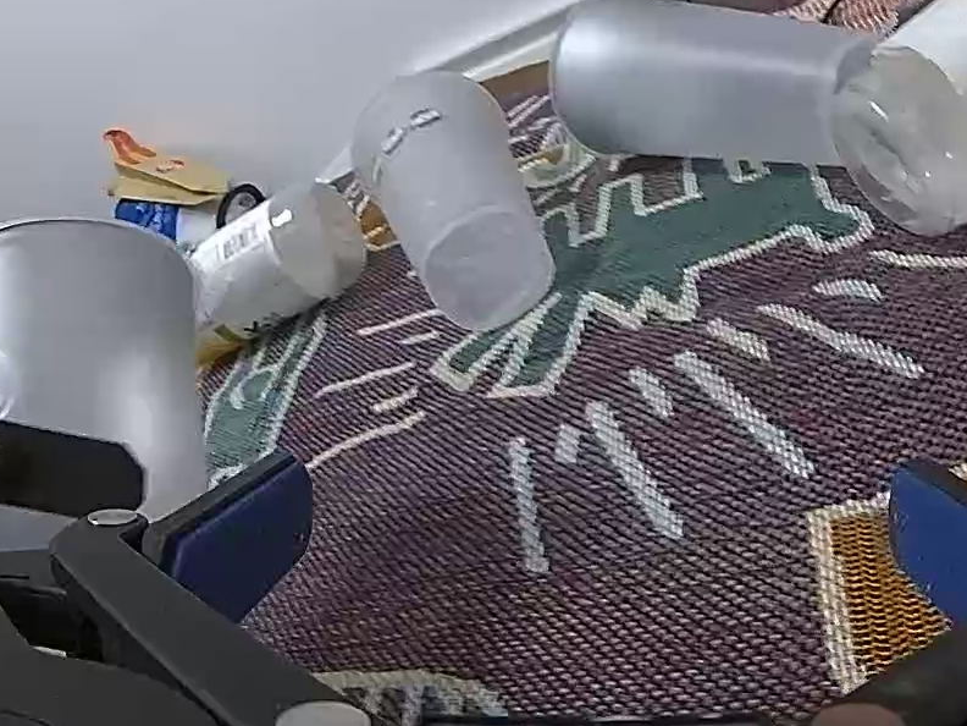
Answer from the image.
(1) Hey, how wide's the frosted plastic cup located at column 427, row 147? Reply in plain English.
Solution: The frosted plastic cup located at column 427, row 147 measures 6.1 cm across.
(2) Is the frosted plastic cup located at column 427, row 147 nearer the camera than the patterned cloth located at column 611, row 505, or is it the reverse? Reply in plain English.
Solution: In the comparison between the frosted plastic cup located at column 427, row 147 and the patterned cloth located at column 611, row 505, the closer to the camera is the patterned cloth.
